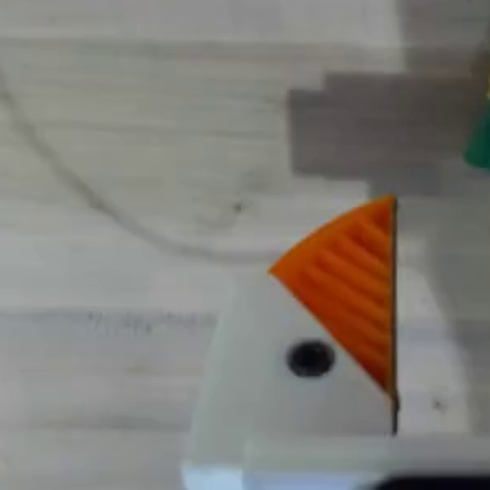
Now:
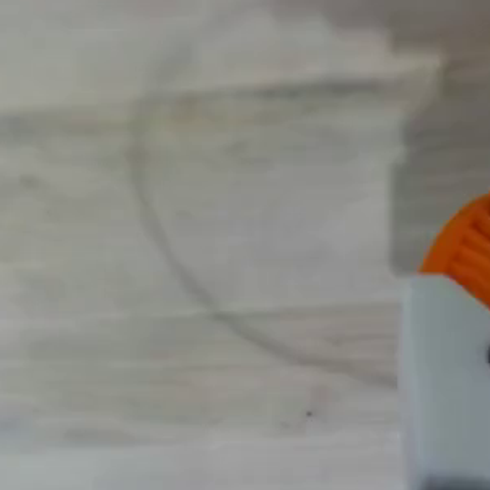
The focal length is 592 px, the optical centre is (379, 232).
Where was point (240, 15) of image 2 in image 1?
out of view
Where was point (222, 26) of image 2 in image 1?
out of view
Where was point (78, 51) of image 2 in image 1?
out of view
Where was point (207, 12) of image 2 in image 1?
out of view
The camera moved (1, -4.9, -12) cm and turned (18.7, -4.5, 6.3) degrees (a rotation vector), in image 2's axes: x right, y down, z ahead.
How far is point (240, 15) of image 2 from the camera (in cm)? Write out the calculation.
Match in image 1: out of view, so can't triangulate
Estimated depth ≈ 36.2 cm
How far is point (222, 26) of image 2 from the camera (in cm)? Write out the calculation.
Match in image 1: out of view, so can't triangulate
Estimated depth ≈ 36.4 cm
